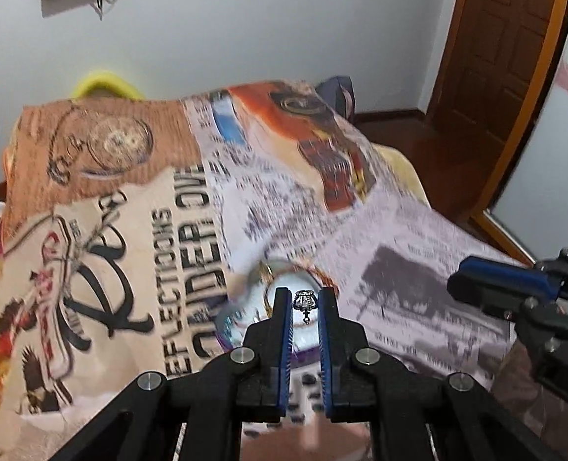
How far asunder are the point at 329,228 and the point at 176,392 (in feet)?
1.005

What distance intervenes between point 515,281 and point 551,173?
3.773 ft

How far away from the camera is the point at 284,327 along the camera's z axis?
0.096 metres

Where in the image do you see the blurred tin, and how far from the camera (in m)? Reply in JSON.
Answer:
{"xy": [256, 297], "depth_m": 0.266}

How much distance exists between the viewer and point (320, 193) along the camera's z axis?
1.328ft

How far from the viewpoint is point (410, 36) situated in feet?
5.039

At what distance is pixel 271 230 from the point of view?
1.093 feet

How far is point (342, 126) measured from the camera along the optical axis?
646mm

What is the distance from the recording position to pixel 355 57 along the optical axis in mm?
1508

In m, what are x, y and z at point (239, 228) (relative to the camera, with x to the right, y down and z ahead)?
(-0.048, -0.002, 0.331)

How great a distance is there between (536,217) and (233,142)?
1.185 m

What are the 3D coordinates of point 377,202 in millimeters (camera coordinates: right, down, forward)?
(129, -38, 404)

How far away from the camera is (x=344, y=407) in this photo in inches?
2.55

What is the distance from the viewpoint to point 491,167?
159.1 centimetres

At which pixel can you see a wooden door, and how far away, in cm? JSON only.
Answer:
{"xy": [504, 17], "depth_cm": 108.4}

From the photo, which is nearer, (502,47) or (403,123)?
(502,47)

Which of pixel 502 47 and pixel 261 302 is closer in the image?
pixel 261 302

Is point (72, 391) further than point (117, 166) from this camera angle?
No

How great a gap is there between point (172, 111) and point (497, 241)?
1.359m

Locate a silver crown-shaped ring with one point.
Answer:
(304, 300)
